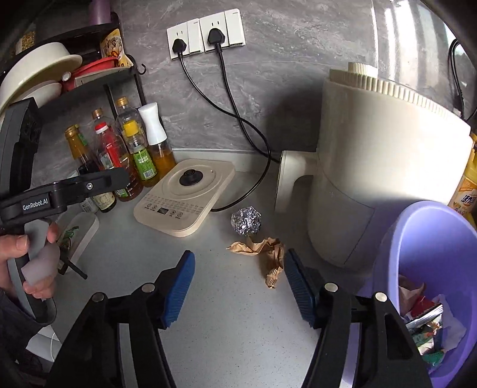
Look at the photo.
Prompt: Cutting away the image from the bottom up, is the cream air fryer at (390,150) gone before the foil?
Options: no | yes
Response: no

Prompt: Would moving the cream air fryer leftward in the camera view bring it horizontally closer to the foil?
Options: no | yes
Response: yes

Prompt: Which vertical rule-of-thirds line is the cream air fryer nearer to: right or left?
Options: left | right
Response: right

